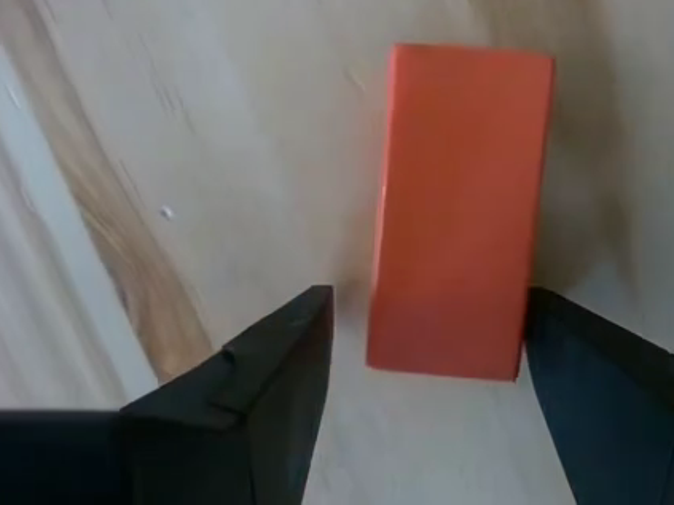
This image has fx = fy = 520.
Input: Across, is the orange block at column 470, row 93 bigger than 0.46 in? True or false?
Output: True
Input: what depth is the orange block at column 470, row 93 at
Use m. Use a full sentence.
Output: The range from the camera to the orange block at column 470, row 93 is 0.089 m.
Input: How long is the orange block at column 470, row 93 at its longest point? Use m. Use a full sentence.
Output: End to end, the orange block at column 470, row 93 spans about 0.059 m.
